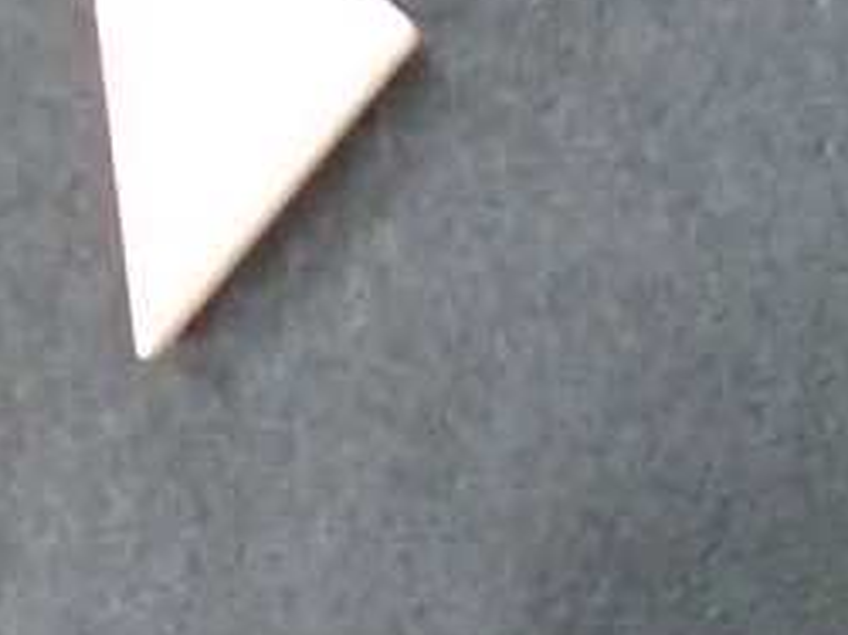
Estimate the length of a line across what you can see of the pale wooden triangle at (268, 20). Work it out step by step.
Physical span ~ 2.3 cm
Opposite edges: (100, 41), (396, 5)
Span in the image = sqrt((396 - 100)**2 + (41 - 5)**2) = 298 px
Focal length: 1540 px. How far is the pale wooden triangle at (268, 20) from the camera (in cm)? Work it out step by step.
Distance = focal length * physical span / span in the image = 1540 * 2.3 / 298 = 11.9 cm
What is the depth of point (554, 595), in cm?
13.7
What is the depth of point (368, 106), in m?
0.130
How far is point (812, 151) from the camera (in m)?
0.132
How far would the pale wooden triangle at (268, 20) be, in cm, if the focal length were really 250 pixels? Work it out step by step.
Distance = focal length * physical span / span in the image = 250 * 2.3 / 298 = 1.9 cm
